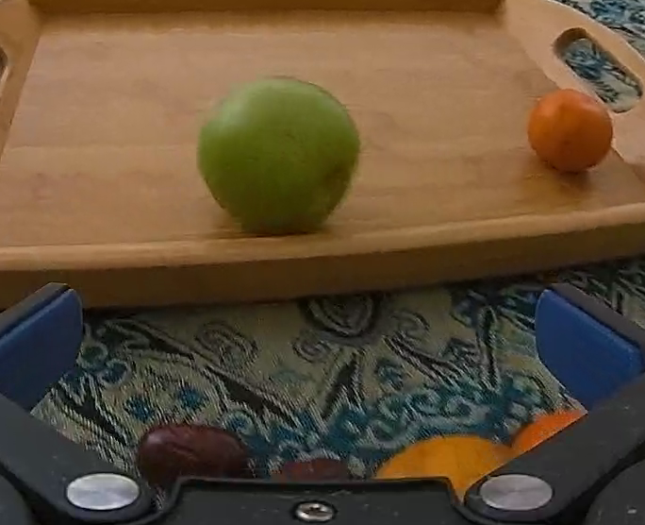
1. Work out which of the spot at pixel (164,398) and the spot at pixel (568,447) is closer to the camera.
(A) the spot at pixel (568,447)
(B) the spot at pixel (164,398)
(A)
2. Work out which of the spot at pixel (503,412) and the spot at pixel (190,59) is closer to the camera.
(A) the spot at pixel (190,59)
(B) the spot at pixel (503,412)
(B)
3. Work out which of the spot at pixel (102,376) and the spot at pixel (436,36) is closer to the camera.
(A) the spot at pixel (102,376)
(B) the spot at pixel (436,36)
(A)
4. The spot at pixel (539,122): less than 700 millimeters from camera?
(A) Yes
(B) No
(A)
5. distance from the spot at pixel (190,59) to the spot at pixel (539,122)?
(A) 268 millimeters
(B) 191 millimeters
(B)
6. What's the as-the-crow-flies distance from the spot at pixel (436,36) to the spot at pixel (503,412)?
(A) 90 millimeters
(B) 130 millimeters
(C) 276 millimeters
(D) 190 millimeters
(C)
